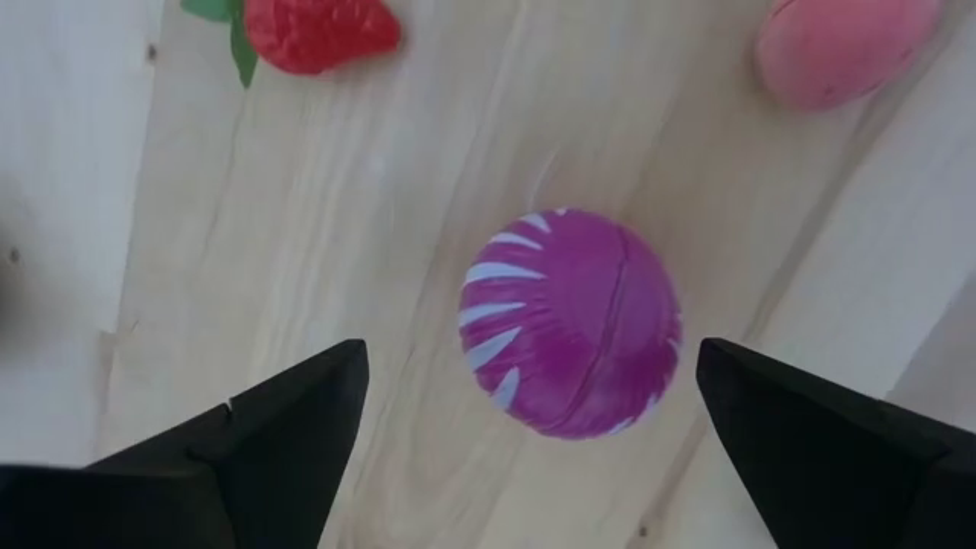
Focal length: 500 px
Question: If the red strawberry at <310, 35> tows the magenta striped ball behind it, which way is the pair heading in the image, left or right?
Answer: left

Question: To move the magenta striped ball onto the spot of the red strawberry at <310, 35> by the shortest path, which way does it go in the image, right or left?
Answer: left

